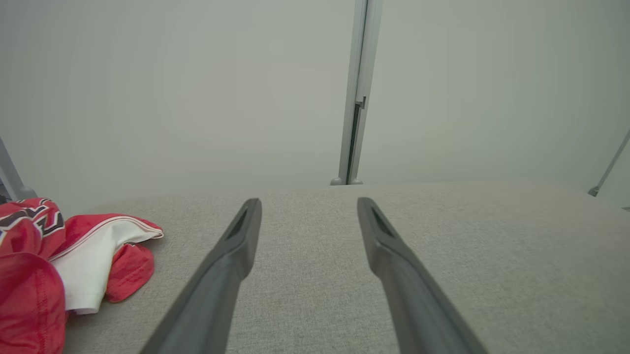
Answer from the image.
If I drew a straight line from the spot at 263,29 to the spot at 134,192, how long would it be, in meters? Roughly 0.609 meters in a straight line.
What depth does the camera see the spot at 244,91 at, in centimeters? Estimated at 65.4 centimeters.
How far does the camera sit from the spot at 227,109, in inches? Roughly 26.3 inches.
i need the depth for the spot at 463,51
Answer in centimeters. Depth: 67.2 centimeters.
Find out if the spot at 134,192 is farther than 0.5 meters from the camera yep
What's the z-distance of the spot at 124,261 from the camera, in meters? Roughly 0.234 meters.
